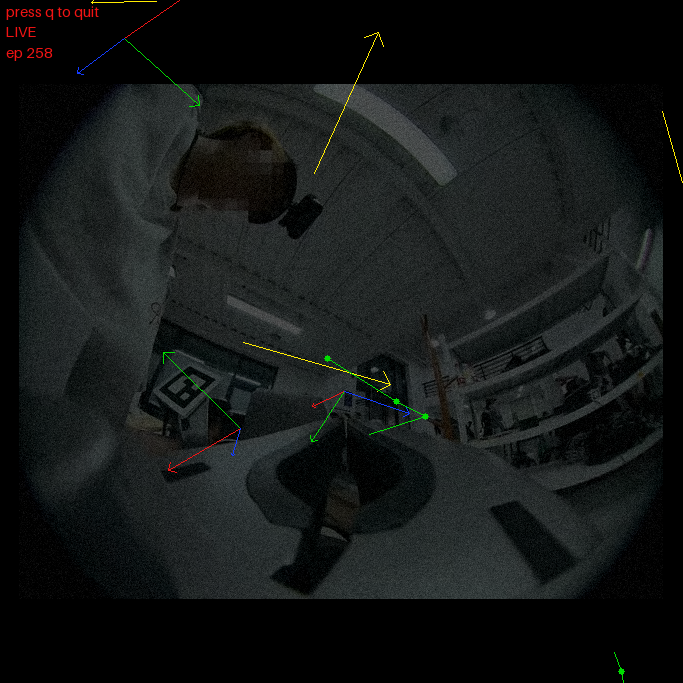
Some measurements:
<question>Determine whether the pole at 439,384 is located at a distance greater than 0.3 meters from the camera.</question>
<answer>Yep</answer>
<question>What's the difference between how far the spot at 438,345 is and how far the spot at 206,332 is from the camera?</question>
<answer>3.01 meters</answer>
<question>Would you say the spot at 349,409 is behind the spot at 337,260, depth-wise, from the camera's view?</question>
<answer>Yep</answer>
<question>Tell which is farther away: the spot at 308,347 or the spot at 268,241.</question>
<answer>The spot at 308,347</answer>
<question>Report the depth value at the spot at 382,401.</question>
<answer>5.31 meters</answer>
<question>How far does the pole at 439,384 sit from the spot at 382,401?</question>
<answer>5.22 meters</answer>
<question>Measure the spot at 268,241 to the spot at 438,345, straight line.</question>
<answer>6.64 meters</answer>
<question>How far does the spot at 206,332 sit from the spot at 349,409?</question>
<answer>4.12 meters</answer>
